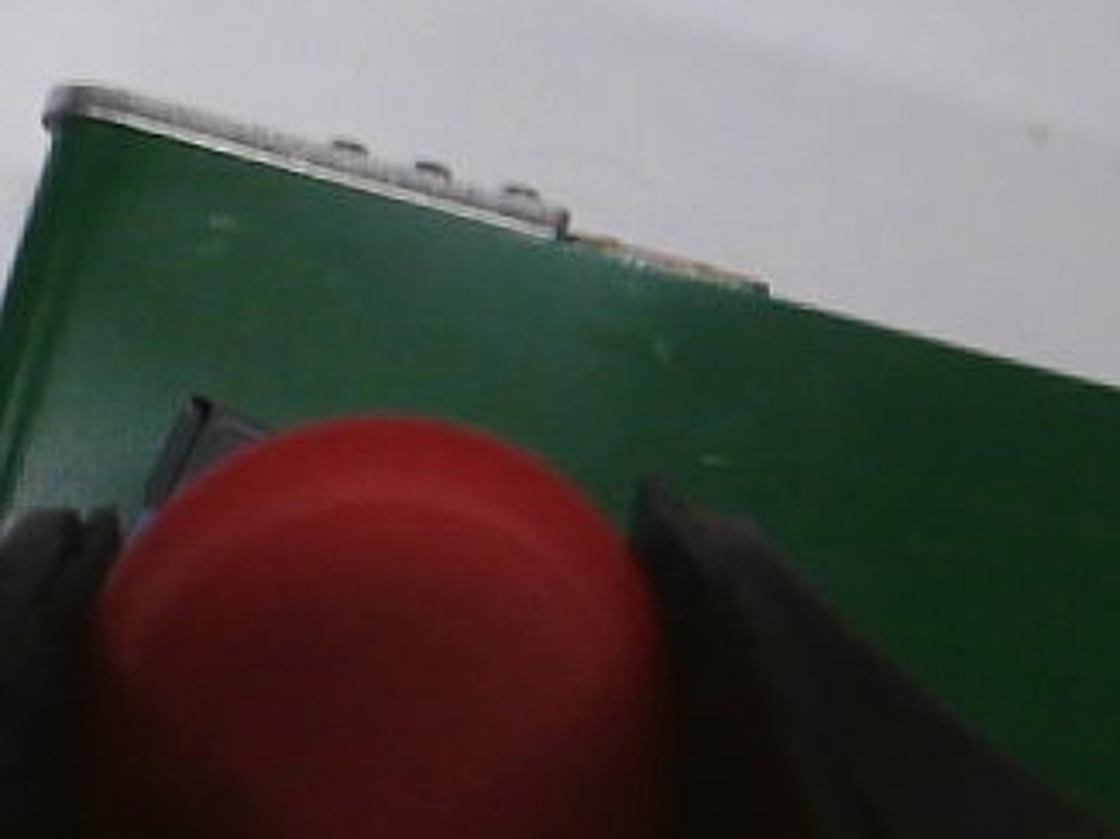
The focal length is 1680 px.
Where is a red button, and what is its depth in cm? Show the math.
Location: (379, 727)
Opposite edges: (87, 747), (664, 747)
Size in the image = 664 − 87 = 577 px
Real size ≈ 3.7 cm
Depth = focal length × real size ÷ size in the image = 1680 × 3.7 ÷ 577 = 10.8 cm
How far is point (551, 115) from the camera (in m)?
0.334
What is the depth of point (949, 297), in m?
0.336
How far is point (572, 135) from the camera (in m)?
0.333
